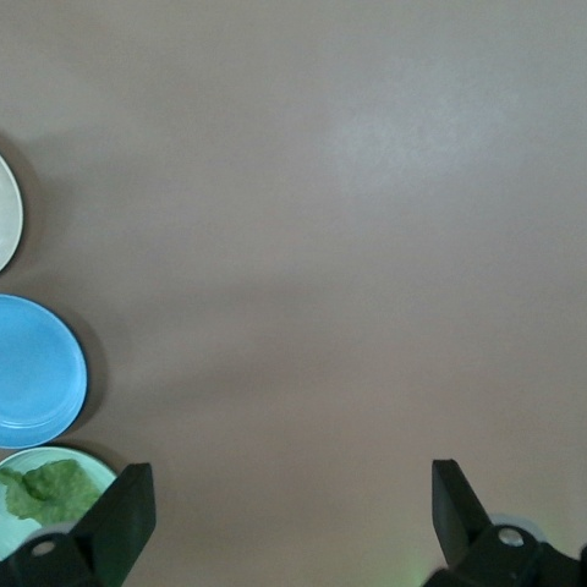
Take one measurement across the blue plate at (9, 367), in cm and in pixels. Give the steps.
Real size ≈ 19.4 cm
Edge pixels: (9, 296), (9, 448)
Size in pixels = 448 − 296 = 152 px
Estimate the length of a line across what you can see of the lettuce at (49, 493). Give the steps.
Real size ≈ 10.9 cm
Edge pixels: (6, 499), (95, 487)
Size in pixels = √((95 − 6)² + (499 − 487)²) = 90 px
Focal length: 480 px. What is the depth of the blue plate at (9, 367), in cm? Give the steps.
Depth = focal length × real size ÷ size in pixels = 480 × 19.4 ÷ 152 = 61.3 cm
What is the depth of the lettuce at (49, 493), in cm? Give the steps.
Depth = focal length × real size ÷ size in pixels = 480 × 10.9 ÷ 90 = 58.1 cm
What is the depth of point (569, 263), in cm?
58.0
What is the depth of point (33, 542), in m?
0.104
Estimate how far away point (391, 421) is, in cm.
61.6
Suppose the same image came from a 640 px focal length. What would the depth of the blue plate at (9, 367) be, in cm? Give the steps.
Depth = focal length × real size ÷ size in pixels = 640 × 19.4 ÷ 152 = 81.7 cm
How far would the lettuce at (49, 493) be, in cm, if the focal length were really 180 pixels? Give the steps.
Depth = focal length × real size ÷ size in pixels = 180 × 10.9 ÷ 90 = 21.8 cm
